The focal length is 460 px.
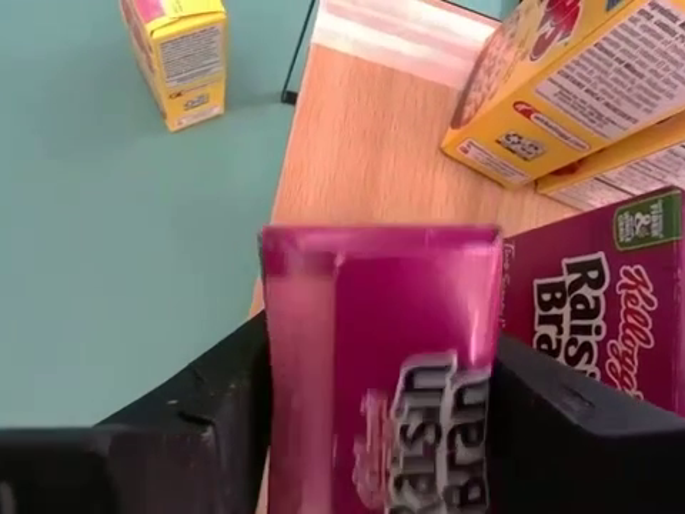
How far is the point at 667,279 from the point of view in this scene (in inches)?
4.27

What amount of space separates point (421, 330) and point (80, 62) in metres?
0.371

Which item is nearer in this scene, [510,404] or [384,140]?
[510,404]

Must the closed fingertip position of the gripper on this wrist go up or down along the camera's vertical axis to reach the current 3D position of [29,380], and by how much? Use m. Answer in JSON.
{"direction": "down", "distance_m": 0.062}

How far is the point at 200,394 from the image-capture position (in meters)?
0.068

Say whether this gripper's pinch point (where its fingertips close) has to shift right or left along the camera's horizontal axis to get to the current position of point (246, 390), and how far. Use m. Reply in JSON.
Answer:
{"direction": "left", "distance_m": 0.026}

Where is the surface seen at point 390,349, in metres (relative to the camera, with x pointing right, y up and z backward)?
(0.007, -0.014, -0.073)

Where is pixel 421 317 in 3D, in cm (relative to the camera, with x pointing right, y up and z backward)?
(1.2, -0.9, -7.2)

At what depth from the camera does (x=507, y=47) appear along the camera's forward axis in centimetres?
20.6

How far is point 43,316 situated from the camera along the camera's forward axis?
1.017 feet

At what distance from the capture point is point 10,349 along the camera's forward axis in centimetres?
30.2

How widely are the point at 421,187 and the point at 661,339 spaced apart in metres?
0.132

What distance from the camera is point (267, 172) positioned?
362 mm

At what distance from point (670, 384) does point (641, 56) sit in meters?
0.097

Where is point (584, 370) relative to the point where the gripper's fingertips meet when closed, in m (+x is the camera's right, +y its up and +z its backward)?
(0.053, -0.013, -0.015)

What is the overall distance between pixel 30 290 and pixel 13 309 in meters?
0.015

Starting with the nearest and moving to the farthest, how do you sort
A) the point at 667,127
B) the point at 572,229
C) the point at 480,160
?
the point at 572,229
the point at 667,127
the point at 480,160

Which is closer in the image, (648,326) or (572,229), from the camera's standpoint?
(648,326)

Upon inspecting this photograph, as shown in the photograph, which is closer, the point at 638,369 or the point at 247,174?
the point at 638,369

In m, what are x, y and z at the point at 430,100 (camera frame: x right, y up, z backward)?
(0.043, 0.077, -0.232)

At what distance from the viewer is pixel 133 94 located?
13.66 inches

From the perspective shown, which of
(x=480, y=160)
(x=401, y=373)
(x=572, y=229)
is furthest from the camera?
(x=480, y=160)

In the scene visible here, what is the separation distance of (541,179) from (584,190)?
0.85 inches

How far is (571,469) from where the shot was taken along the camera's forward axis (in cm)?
6.2

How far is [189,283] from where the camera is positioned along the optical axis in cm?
33.6

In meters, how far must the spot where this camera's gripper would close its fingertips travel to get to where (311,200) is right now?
0.112

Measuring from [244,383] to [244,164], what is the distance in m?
0.304
